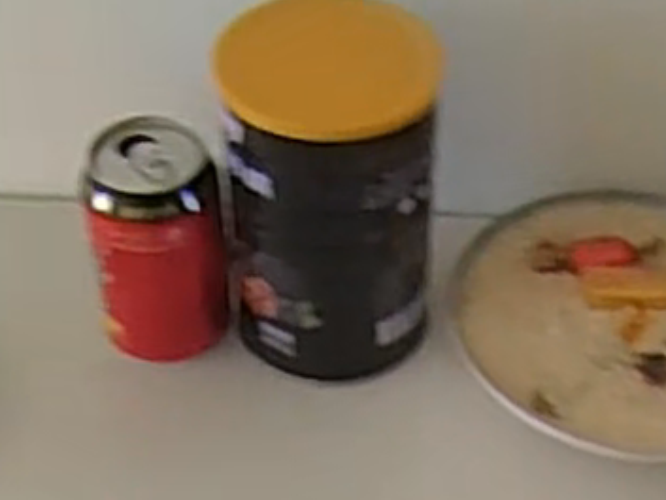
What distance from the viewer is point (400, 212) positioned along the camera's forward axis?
0.60 m

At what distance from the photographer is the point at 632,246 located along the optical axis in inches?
26.77

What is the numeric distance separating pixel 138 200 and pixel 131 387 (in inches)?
3.99

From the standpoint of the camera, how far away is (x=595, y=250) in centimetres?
67.9

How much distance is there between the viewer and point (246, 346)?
66.5cm

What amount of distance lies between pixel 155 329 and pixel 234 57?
0.14 meters

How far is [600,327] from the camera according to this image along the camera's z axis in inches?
25.19

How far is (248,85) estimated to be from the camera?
58.0 centimetres

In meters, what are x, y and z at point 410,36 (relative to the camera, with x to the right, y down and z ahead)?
(0.035, -0.095, 0.599)

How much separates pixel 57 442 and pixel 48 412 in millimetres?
18

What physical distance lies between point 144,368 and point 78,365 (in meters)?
0.03

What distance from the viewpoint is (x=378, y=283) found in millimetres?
623

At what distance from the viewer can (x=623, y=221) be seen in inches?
27.37

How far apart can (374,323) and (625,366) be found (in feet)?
0.40

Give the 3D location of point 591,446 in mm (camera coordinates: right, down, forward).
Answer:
(119, 90, 599)

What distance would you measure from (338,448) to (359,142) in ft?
0.50

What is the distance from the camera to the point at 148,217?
1.956 ft

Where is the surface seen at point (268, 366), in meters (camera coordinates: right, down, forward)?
(-0.032, 0.058, 0.656)
